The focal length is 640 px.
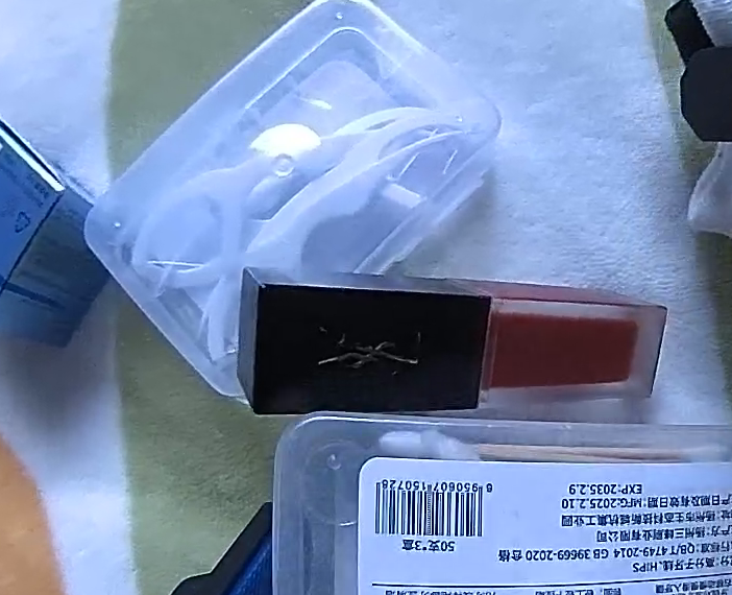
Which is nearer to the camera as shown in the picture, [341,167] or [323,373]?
[323,373]

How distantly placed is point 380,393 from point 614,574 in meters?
0.045

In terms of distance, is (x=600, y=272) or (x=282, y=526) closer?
(x=282, y=526)

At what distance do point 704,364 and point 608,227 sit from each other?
0.038 metres

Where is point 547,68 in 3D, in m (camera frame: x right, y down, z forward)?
(0.041, -0.055, 0.142)

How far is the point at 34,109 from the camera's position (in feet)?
0.508

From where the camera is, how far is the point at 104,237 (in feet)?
0.426

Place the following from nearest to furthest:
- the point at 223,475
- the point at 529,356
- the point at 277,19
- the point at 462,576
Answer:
1. the point at 462,576
2. the point at 529,356
3. the point at 223,475
4. the point at 277,19

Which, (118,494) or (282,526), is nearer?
(282,526)

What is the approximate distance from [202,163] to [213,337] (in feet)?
0.127

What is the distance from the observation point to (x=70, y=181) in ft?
0.481

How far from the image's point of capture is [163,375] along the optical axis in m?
0.138

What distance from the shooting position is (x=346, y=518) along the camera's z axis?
0.091 metres

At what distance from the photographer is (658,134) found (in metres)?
0.137

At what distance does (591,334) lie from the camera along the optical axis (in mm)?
110

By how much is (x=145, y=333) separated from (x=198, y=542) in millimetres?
47

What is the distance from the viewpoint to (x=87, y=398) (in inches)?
5.47

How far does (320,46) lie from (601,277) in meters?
0.086

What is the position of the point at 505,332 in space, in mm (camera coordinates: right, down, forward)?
(23, 6, 104)

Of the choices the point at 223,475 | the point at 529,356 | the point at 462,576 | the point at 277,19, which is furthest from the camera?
the point at 277,19

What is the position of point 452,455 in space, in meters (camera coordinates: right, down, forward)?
(0.012, 0.023, 0.091)

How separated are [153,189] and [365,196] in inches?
1.92

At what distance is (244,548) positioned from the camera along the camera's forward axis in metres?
0.097
